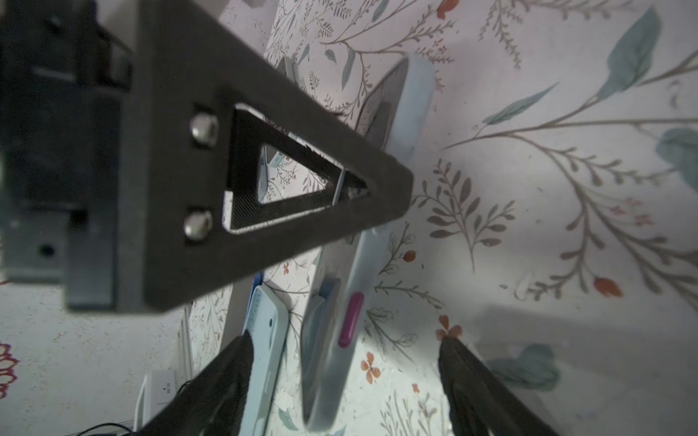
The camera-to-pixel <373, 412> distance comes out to 0.13 m.
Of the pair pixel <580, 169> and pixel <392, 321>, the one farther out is pixel <392, 321>.
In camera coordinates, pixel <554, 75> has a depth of 0.10 m.
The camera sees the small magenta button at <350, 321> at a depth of 0.09 m.
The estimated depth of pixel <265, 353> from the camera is 0.23 m.
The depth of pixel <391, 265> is 0.14 m.
